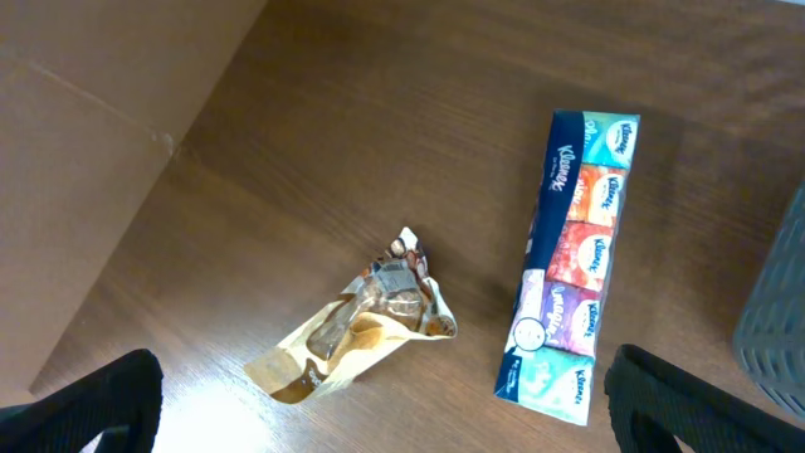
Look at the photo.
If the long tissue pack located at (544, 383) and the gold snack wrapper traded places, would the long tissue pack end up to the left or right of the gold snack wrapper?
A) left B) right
A
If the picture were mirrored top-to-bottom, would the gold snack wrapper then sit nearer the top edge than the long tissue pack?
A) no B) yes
A
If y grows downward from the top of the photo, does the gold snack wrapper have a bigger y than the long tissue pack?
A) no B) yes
A
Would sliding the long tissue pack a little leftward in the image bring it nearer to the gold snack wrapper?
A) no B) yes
B
